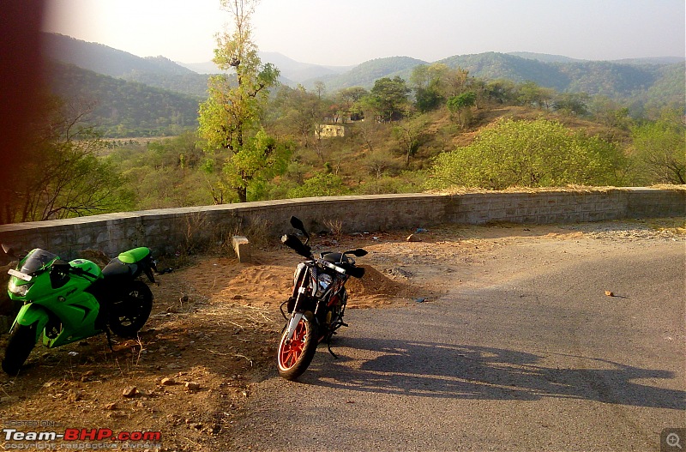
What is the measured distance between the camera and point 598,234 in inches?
408

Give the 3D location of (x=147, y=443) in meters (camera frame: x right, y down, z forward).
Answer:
(-1.18, 1.31, 2.98)

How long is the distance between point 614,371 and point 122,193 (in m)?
18.5

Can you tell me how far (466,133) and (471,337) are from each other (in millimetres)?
57997

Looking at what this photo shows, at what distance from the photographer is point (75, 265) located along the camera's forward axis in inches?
165

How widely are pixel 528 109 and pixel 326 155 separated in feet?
104

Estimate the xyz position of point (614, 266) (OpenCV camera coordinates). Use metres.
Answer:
(4.21, 0.63, 7.68)

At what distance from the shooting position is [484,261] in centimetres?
811

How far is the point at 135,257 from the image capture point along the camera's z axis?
187 inches

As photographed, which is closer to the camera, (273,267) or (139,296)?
(139,296)

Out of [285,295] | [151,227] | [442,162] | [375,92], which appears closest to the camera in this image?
[285,295]

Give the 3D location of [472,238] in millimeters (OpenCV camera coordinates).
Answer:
(2561, 255, 9820)

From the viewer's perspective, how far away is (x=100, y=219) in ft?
21.8

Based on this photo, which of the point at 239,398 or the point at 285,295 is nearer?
the point at 239,398

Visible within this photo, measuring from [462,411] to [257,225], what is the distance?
5603mm

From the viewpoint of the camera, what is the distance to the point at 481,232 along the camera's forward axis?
10.5 meters

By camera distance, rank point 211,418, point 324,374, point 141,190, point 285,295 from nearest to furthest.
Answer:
1. point 211,418
2. point 324,374
3. point 285,295
4. point 141,190

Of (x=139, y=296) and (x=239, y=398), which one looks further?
(x=139, y=296)

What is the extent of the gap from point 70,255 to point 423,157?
166ft

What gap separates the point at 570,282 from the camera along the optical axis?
6.93 m

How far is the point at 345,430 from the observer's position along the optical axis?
322 cm

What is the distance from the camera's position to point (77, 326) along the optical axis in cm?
409

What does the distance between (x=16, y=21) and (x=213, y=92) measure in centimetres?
1399
